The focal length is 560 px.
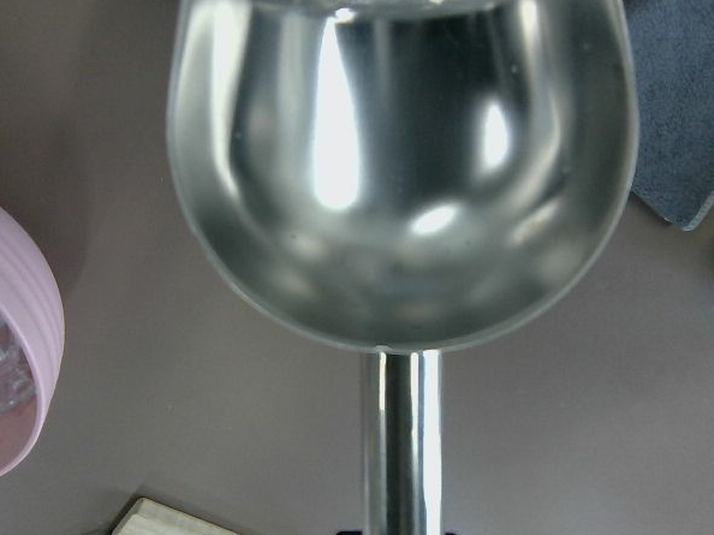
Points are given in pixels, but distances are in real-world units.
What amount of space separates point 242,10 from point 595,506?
481 millimetres

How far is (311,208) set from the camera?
0.409 feet

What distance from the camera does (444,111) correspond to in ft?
0.424

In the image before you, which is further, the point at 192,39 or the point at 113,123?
the point at 113,123

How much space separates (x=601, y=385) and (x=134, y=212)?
1.089ft

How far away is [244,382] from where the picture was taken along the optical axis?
395 mm

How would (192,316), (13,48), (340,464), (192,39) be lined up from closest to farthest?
1. (192,39)
2. (13,48)
3. (192,316)
4. (340,464)

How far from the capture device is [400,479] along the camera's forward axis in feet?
0.339

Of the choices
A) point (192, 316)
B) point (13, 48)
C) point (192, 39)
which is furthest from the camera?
point (192, 316)

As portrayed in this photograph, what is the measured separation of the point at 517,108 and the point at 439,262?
0.132ft

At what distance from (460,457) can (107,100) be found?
1.142 ft

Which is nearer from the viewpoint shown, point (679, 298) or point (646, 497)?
point (679, 298)

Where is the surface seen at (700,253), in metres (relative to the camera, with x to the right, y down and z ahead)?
(0.207, -0.009, 0.338)

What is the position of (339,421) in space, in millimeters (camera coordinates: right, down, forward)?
(-13, 114, 414)

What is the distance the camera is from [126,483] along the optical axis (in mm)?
453

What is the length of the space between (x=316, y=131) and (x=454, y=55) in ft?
0.123

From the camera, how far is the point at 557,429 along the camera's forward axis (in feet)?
1.370

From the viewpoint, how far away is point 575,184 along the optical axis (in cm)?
13.2

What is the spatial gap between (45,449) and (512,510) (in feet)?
1.247

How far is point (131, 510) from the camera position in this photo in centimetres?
45.7

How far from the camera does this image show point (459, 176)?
0.420 ft

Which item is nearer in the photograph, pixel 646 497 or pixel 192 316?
pixel 192 316

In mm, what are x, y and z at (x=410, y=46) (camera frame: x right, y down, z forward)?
(13, -52, 131)
